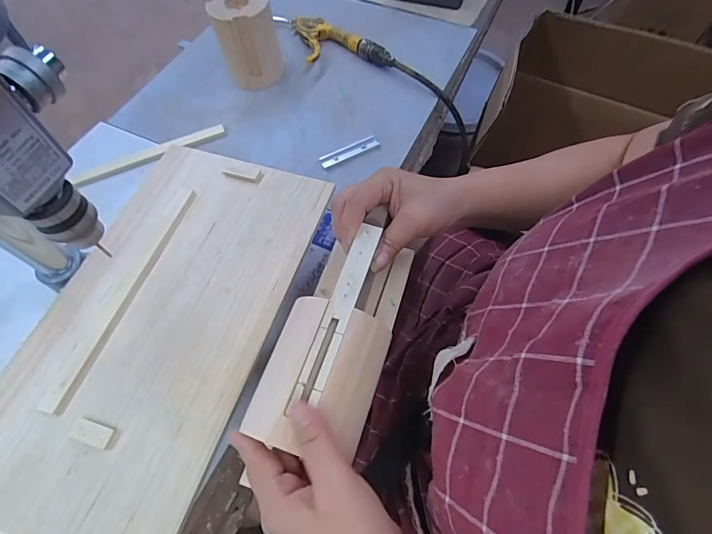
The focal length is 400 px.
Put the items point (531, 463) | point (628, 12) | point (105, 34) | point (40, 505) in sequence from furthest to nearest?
point (628, 12), point (105, 34), point (40, 505), point (531, 463)

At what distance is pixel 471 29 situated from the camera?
0.606 metres

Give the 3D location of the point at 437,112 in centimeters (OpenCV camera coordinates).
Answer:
(11.7, -22.0, 56.4)

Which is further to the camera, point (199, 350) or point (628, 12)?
point (628, 12)

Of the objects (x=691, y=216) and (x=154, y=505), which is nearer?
(x=691, y=216)

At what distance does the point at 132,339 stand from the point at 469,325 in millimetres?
298

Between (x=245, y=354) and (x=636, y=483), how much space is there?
0.294 m

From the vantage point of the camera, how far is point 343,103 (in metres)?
0.550

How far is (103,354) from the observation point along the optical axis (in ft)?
1.170

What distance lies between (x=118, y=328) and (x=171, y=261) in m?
0.078

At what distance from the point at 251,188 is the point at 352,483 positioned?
12.99 inches

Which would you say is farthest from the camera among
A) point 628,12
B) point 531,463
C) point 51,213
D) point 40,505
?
point 628,12

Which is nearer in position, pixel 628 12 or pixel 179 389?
pixel 179 389

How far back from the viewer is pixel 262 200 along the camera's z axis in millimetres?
436

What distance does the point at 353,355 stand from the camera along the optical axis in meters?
0.269

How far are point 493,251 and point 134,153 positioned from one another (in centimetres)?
48.6

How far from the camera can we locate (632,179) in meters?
0.218

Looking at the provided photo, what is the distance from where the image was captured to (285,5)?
0.701 m

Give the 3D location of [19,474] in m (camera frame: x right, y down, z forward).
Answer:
(-0.262, 0.161, 0.309)

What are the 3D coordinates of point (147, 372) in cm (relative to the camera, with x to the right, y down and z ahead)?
(-18.3, 9.3, 34.9)

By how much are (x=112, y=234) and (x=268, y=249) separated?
0.569 feet

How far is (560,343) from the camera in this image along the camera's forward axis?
17.9 centimetres

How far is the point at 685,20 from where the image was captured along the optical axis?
1182 millimetres
